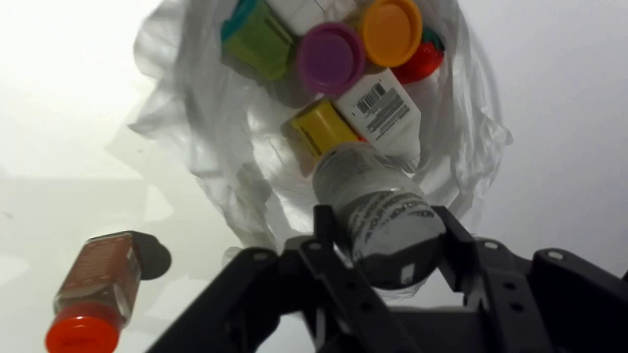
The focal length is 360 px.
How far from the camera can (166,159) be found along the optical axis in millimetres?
316

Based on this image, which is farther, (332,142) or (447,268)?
(332,142)

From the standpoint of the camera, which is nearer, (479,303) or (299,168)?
(479,303)

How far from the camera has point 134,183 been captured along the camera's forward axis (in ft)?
1.040

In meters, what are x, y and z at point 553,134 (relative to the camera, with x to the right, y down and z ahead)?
(0.282, -0.052, 0.429)

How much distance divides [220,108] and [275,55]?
6.5cm

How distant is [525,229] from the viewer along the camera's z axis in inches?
18.93

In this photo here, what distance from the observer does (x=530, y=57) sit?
0.378m

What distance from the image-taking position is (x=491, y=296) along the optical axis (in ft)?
0.301

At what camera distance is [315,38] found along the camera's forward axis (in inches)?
10.22

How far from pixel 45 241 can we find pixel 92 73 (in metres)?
0.157

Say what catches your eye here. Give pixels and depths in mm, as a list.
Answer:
- bottle (360, 178): 164 mm
- yellow tub (324, 127): 303 mm
- green tub (260, 44): 262 mm
- purple-lidded tub (331, 59): 268 mm
- white barcoded container (382, 110): 314 mm
- orange-lidded tub (390, 31): 271 mm

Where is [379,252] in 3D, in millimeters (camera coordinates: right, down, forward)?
(25, 29, 140)

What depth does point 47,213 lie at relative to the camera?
307 millimetres

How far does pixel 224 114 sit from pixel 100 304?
0.550 ft

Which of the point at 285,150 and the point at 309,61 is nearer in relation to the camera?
the point at 309,61

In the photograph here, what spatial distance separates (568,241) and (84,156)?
605 mm

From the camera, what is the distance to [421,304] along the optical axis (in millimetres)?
473
